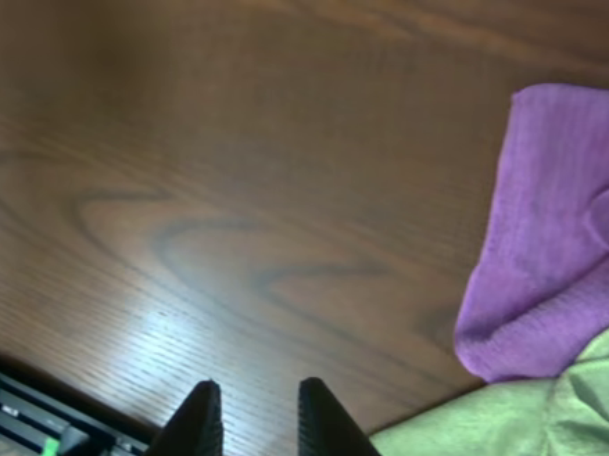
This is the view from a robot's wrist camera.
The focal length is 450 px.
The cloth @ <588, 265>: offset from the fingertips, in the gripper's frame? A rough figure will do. right 24 centimeters, down 7 centimeters, forward 21 centimeters
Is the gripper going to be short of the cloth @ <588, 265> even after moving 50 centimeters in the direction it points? no
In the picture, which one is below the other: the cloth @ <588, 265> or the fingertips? the fingertips
